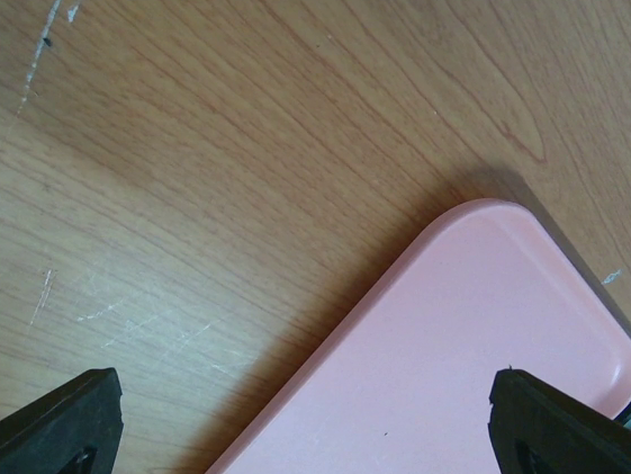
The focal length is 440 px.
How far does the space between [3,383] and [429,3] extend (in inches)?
7.21

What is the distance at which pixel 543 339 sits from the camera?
0.23 m

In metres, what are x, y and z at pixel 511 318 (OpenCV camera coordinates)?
(0.096, 0.040, 0.217)

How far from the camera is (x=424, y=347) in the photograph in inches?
8.03

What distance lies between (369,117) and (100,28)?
82 millimetres

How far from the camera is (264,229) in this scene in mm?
151

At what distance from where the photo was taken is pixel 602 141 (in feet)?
0.62

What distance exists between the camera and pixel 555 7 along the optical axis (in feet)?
0.50

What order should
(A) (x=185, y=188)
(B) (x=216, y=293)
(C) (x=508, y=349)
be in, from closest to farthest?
1. (A) (x=185, y=188)
2. (B) (x=216, y=293)
3. (C) (x=508, y=349)

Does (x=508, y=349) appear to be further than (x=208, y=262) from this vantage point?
Yes

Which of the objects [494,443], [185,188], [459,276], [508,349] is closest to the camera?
[494,443]

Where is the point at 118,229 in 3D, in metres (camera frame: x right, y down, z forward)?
(-0.060, -0.002, 0.132)

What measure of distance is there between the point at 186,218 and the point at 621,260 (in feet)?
0.73

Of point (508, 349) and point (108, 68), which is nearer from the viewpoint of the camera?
point (108, 68)

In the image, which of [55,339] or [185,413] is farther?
[185,413]

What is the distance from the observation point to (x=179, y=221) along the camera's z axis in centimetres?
13.8

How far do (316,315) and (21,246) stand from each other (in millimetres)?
104

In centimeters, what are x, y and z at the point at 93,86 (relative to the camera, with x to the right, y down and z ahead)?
(-5.8, -4.0, 11.4)

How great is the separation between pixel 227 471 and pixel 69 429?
0.401 feet

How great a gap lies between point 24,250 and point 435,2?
5.72 inches

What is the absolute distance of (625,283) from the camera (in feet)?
0.80

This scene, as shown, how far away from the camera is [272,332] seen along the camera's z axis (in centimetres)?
17.2

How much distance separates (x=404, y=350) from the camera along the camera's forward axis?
0.655 feet
